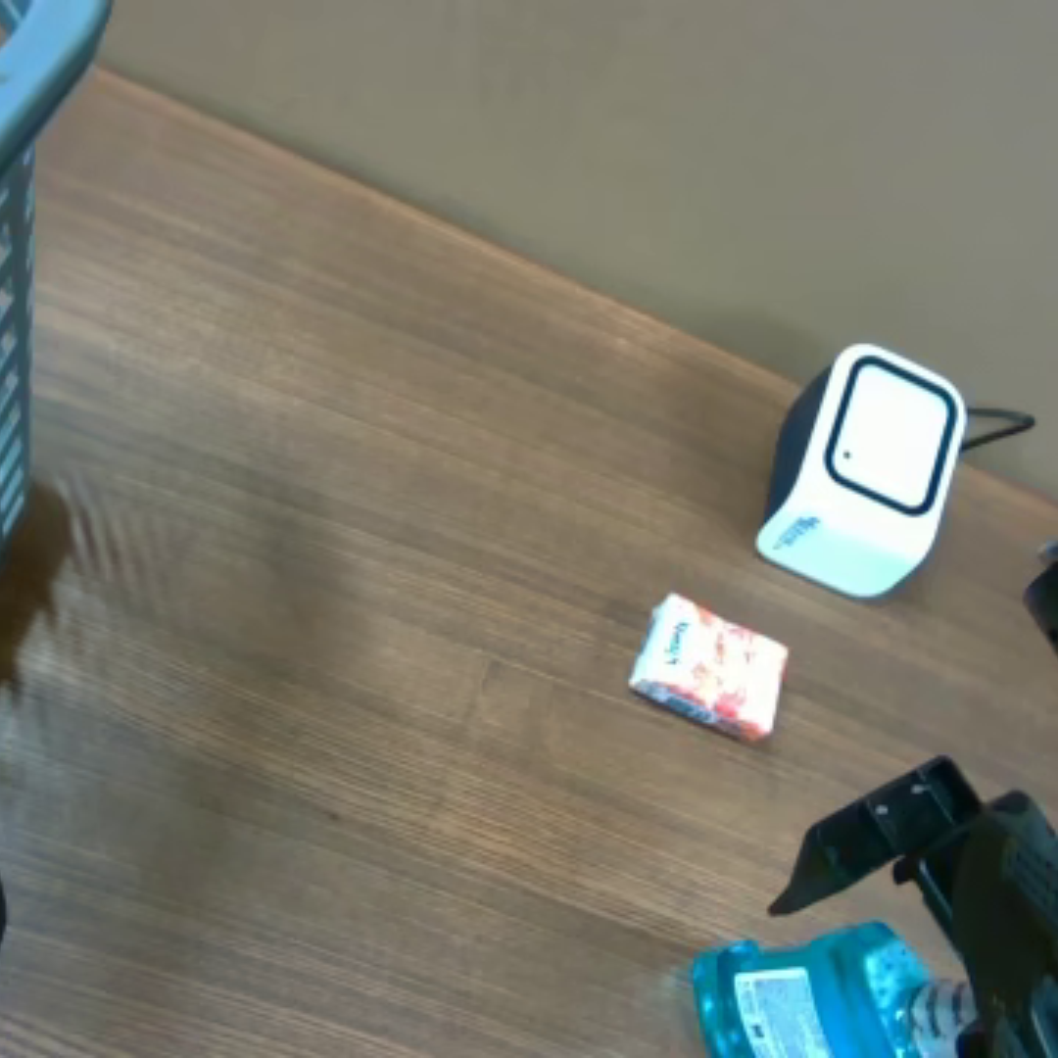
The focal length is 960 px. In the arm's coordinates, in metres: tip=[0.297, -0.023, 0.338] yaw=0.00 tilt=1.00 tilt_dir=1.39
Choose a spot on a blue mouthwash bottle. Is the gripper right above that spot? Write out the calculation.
Blue mouthwash bottle: pixel (839, 997)
Spot straight below the gripper: (239, 1018)
Offset right in the image: about 0.203 m
Offset up in the image: about 0.006 m
Image right, in the arm's axes = (cos(yaw), sin(yaw)) = (cos(0.00), sin(0.00)) = (1.000, 0.000)
Image up, in the arm's axes = (-sin(yaw), cos(yaw)) = (0.000, 1.000)
Move = offset right * image right + offset up * image up = 0.203 * (1.000, 0.000) + 0.006 * (0.000, 1.000) = (0.203, 0.006) m
Goal = tip + move = (0.297, -0.023) + (0.203, 0.006) = (0.500, -0.017) m
Distance to move = sqrt(0.203^2 + 0.006^2) = 0.203 m
Lined up (within 0.02 m)? 0.203 >= 0.02, so no
